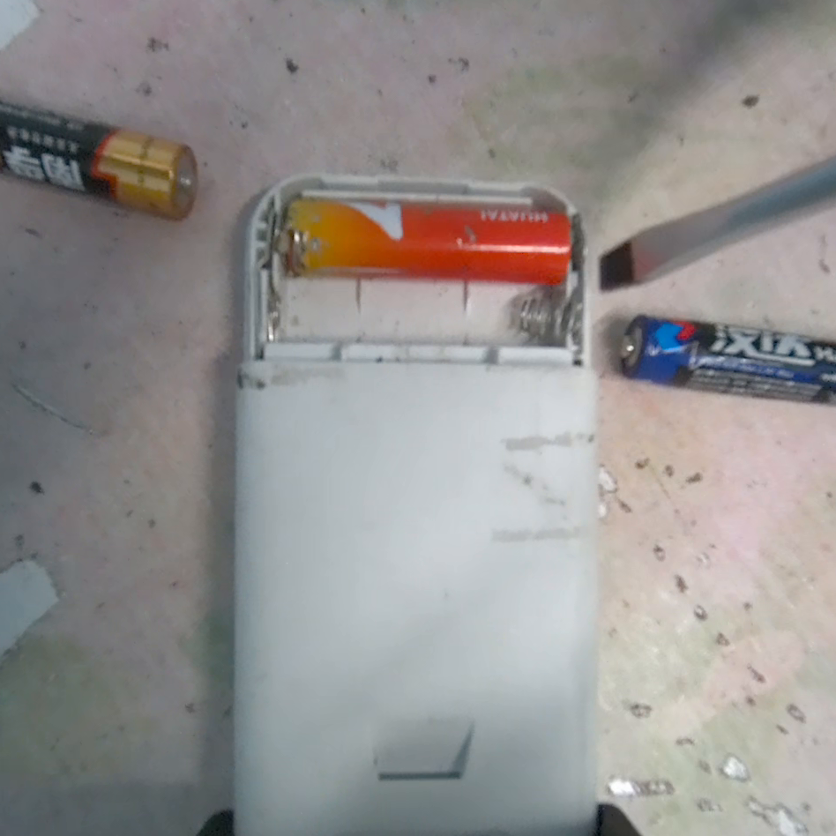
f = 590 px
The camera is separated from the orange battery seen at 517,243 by four inches.
